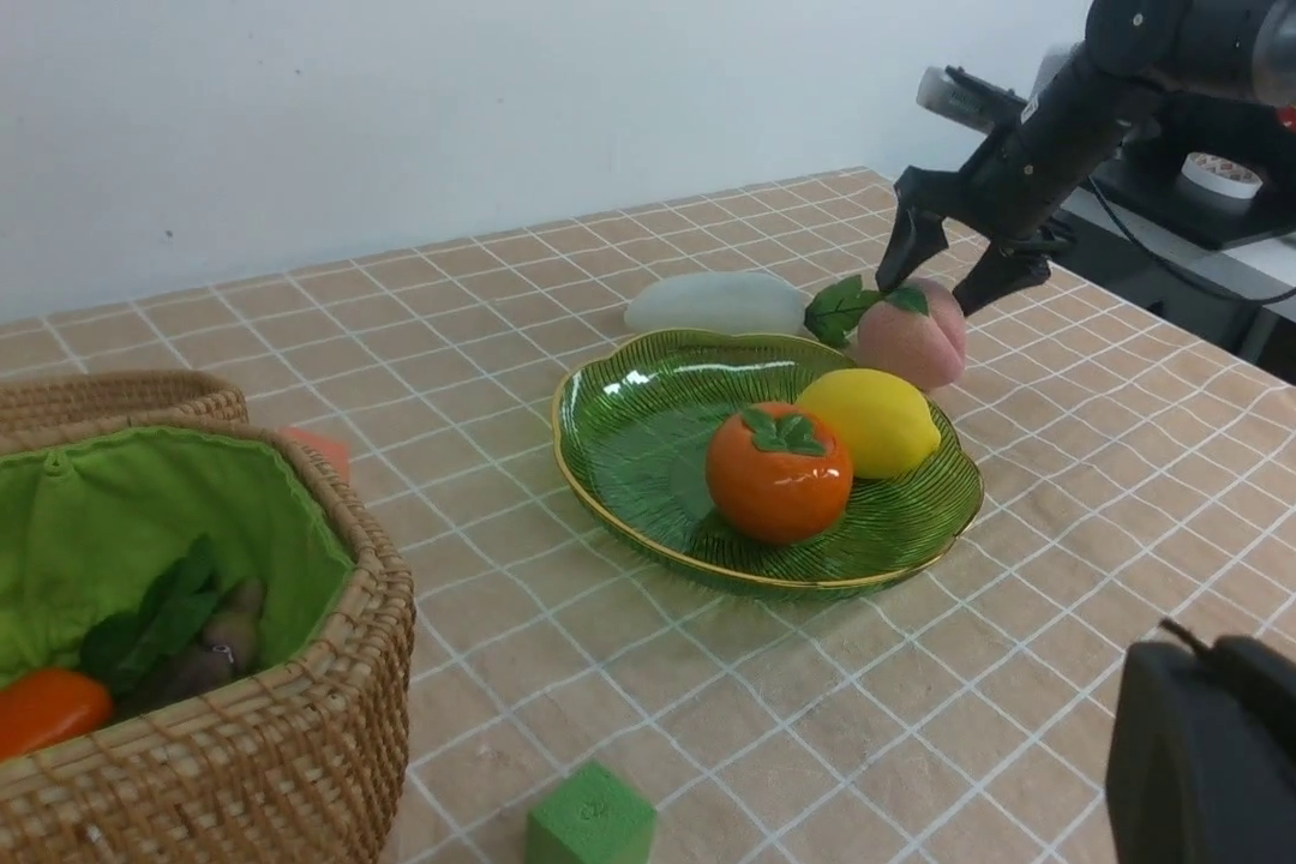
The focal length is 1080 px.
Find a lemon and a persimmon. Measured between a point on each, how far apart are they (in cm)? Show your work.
Lemon: pixel (868, 403), depth ~ 62.8 cm
Persimmon: pixel (778, 457), depth ~ 56.4 cm
Difference in the image plane ~ 6.1 cm
Depth difference = 62.8 - 56.4 = 6.4 cm
Distance = sqrt(difference in the image plane**2 + depth difference**2) = sqrt(6.1**2 + 6.4**2) = 8.8 cm
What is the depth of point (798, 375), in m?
0.707
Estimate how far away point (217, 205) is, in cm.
71.3
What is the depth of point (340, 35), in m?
0.707
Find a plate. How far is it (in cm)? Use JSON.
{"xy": [645, 403], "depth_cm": 67.1}
